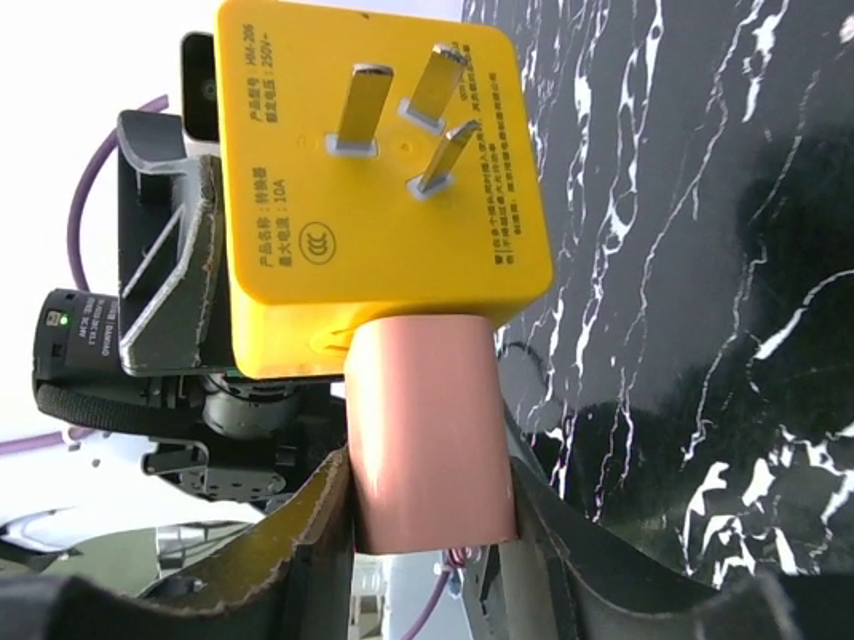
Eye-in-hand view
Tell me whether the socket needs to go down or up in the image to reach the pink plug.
Down
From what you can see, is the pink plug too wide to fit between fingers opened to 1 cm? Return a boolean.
True
